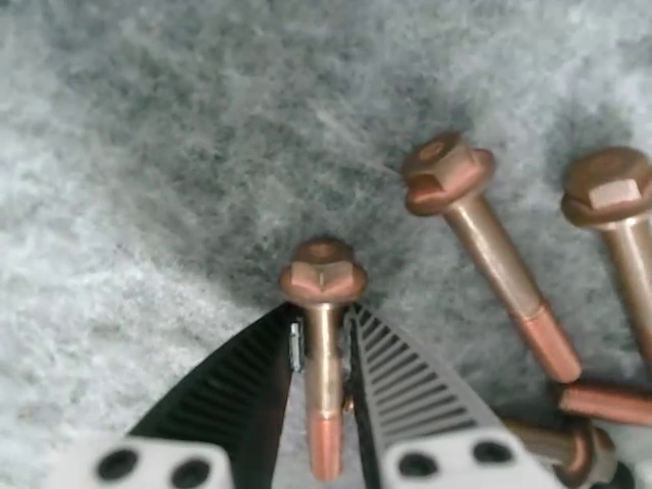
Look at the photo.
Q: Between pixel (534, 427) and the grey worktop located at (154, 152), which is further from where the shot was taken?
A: Pixel (534, 427)
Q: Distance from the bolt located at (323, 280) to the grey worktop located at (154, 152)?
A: 4.8 cm
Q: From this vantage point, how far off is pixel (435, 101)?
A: 10.1 cm
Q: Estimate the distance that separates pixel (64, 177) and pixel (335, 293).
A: 6.8 cm
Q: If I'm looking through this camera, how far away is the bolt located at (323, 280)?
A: 10.7 cm
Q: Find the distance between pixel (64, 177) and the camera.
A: 10.7 cm
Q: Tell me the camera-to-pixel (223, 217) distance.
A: 11.1 cm
